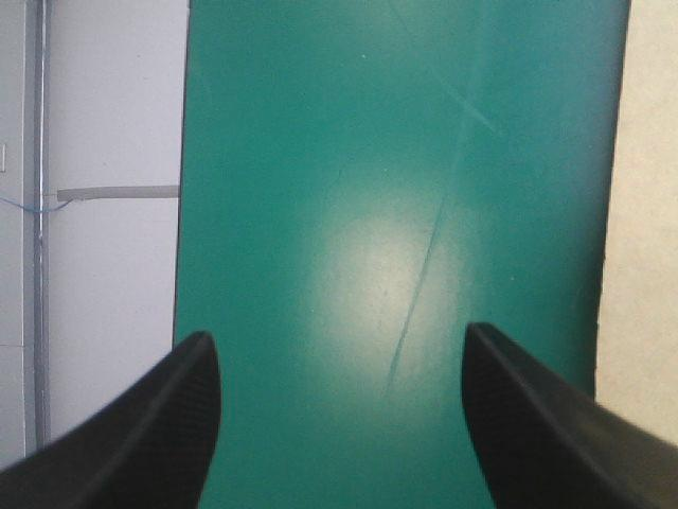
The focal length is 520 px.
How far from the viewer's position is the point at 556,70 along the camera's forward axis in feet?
0.799

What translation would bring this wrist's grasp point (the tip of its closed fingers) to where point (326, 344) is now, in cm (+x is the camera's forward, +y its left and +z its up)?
(17.8, 0.6, -3.4)

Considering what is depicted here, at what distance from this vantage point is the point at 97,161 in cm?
45.4

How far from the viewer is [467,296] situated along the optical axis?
26.0 cm

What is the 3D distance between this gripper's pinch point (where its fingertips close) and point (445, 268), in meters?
0.156

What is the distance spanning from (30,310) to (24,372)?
56mm

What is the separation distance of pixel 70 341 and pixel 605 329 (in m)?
0.431

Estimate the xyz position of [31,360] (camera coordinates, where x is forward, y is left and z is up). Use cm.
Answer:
(47.1, 27.0, -11.7)

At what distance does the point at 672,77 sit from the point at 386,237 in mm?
143

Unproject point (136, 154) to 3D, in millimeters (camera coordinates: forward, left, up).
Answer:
(435, 164, 61)

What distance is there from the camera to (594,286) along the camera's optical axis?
234 mm

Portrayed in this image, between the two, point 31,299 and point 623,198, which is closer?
point 623,198

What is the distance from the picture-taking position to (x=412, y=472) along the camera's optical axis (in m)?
0.272

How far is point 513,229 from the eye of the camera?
0.822 feet

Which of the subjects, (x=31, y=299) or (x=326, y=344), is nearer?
(x=326, y=344)

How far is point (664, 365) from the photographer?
8.09 inches

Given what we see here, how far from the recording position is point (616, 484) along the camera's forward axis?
6.1 cm

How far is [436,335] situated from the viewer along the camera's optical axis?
26.7 centimetres

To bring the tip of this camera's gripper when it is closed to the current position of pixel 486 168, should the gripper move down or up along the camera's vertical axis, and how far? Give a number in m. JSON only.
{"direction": "up", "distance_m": 0.061}

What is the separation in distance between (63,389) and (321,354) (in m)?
0.299

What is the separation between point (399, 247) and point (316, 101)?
3.93 inches

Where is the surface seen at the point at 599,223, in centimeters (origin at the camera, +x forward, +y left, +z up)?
(23.3, -11.7, 0.2)

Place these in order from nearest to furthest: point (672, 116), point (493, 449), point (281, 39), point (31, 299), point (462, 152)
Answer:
point (493, 449) < point (672, 116) < point (462, 152) < point (281, 39) < point (31, 299)

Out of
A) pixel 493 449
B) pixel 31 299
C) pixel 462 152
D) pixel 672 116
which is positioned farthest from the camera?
pixel 31 299

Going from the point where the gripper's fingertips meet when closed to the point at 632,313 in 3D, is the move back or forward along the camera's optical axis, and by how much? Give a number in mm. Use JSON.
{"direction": "forward", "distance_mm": 91}

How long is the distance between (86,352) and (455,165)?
36.5 cm

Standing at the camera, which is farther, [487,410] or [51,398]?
[51,398]
